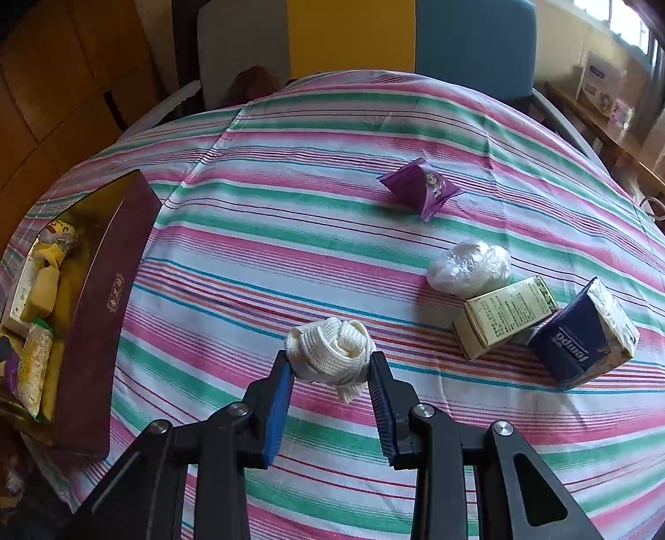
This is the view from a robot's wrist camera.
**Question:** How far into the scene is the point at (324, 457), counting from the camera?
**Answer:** 12.6 cm

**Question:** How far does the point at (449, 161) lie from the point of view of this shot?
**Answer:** 26.6 cm

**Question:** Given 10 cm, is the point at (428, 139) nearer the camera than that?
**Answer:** no

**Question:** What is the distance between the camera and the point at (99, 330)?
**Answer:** 14.5 cm

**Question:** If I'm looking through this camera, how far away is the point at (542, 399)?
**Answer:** 12.9 cm

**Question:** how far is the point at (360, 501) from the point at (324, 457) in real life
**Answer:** 3.5 cm

